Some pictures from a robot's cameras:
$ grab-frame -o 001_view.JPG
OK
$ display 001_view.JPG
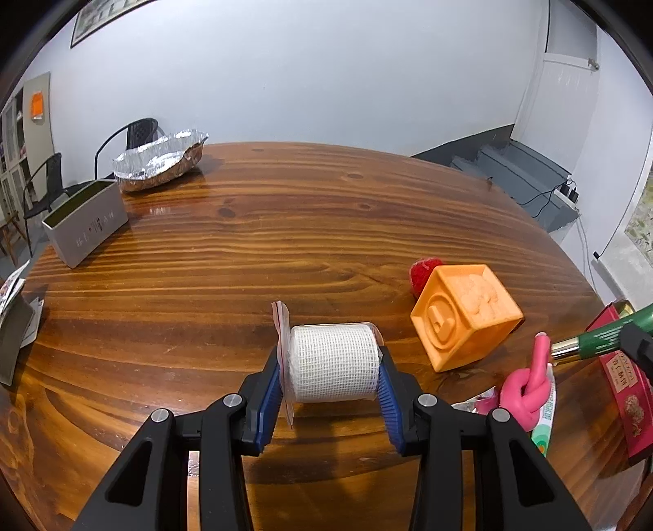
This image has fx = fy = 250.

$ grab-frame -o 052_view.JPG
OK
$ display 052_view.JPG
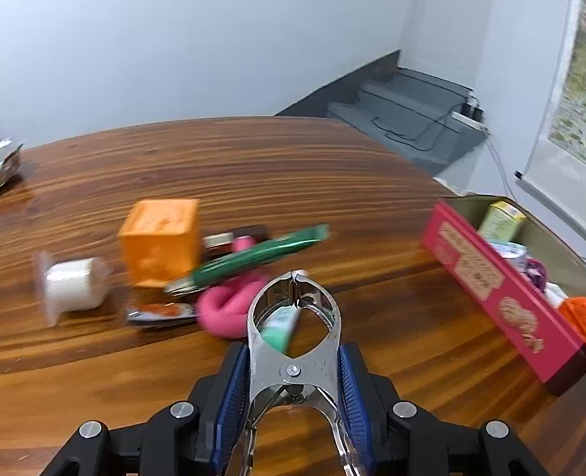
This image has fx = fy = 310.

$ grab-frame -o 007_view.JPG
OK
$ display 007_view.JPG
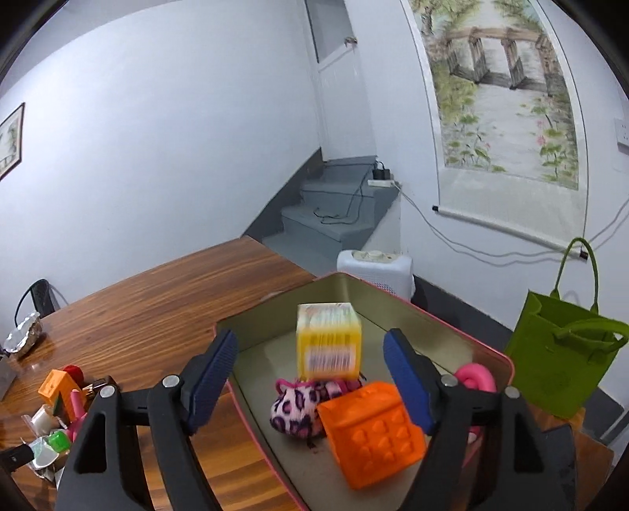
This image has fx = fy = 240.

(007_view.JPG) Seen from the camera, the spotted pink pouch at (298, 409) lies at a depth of 15.2 centimetres.
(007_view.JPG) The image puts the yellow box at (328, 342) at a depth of 15.9 centimetres.
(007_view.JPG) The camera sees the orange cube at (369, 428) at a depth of 11.9 centimetres.
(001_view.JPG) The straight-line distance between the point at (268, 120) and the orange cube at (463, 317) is 175.8 centimetres.
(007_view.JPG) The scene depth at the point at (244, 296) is 41.6 centimetres.
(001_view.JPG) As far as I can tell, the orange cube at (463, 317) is 13.2 centimetres from the camera.
